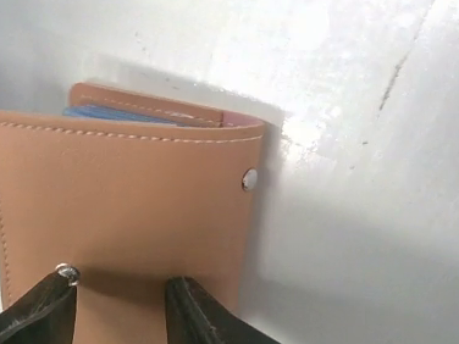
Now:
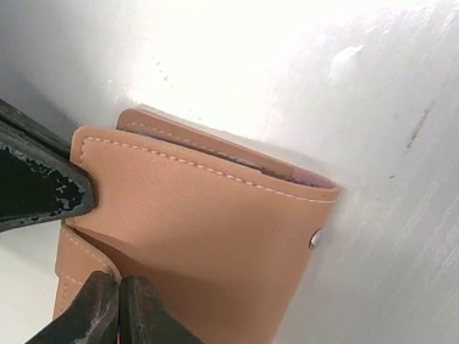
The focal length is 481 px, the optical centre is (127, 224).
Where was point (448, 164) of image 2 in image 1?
[424, 126]
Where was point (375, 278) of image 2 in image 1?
[354, 255]
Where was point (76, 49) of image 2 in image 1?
[68, 26]
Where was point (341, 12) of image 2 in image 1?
out of view
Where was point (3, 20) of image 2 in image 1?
[8, 3]
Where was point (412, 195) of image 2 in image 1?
[387, 163]
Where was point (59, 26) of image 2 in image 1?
[53, 5]
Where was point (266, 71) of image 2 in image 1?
[235, 36]
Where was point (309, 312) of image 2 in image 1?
[290, 290]
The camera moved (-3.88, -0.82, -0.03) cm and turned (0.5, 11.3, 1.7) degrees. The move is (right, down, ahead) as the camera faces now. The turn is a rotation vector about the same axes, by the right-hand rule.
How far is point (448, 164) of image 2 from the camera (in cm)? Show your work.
In image 1: (424, 126)
Lens distortion: too large to triangulate
Depth by eye: about 12.7 cm
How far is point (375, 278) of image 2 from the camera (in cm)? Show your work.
In image 1: (354, 255)
Lens distortion: small
Corrected for the turn = (354, 255) rotated by (-0.5, -11.3, -1.7) degrees = (248, 252)
Parallax in x = 248 - 375 = -127 px
Pixels from centre = 248 - 127 = 121 px
Depth = (focal length * move right - pixels from centre * move ahead) / parallax = (481 * (-3.88) - 121 * (-0.03)) / (-127) = (-1866.28 - (-3.63)) / (-127) = -1862.65 / (-127) = 14.7 cm
